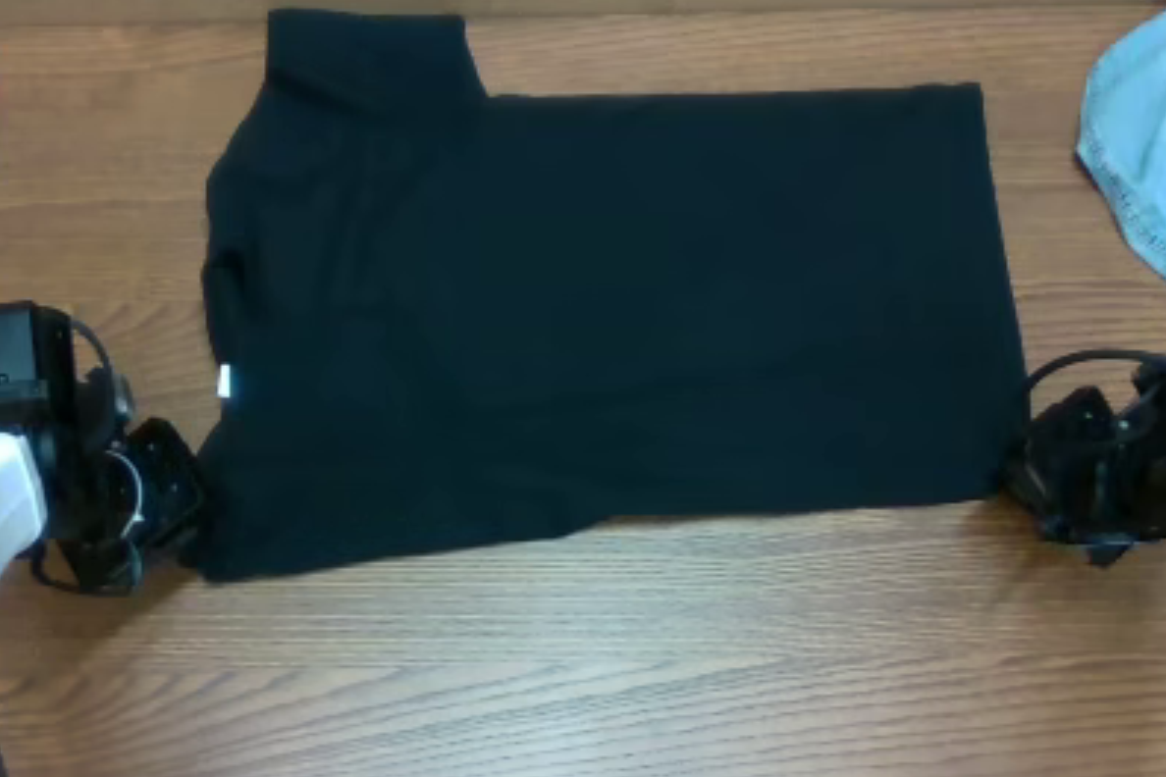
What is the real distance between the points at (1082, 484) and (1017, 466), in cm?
3.9
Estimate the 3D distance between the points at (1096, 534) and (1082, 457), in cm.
5.6
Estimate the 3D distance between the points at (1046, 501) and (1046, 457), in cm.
2.9
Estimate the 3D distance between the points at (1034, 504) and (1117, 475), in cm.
7.0
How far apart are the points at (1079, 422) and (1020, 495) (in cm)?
5.9
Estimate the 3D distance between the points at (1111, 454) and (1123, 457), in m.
0.009
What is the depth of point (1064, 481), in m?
0.843
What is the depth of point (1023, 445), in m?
0.847
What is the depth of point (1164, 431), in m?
0.717
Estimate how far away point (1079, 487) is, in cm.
83.0
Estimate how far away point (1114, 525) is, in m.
0.822
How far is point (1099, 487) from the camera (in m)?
0.813
